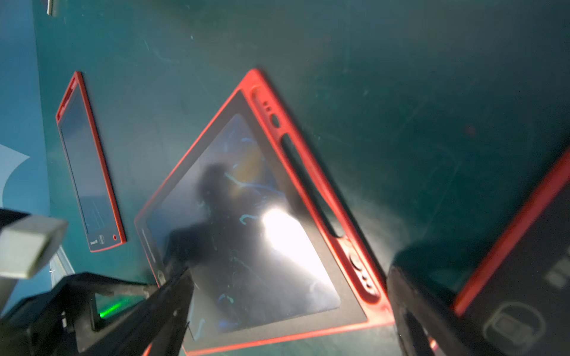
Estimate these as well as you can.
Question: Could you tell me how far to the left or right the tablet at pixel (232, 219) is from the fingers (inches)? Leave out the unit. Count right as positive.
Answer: -1.7

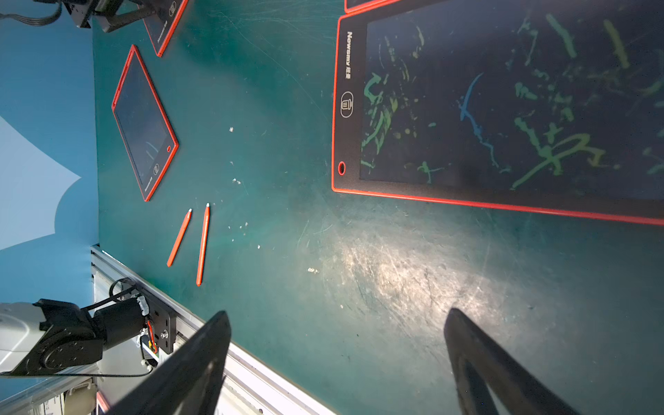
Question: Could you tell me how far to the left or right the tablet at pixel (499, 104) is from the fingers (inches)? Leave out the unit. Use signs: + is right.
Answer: +4.1

